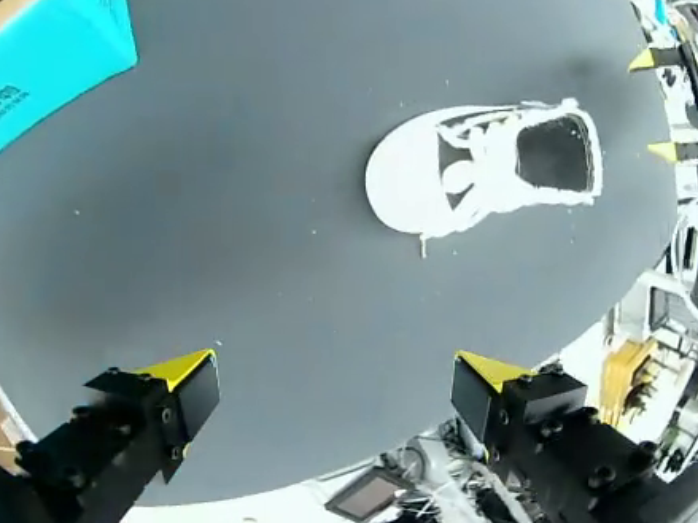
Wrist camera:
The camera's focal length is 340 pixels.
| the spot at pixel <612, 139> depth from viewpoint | 349 mm. |
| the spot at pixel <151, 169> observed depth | 236 mm. |
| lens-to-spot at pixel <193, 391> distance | 86 mm. |
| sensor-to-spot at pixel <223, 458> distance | 314 mm. |
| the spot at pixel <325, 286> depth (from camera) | 294 mm. |
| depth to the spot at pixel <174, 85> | 224 mm. |
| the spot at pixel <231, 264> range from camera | 270 mm. |
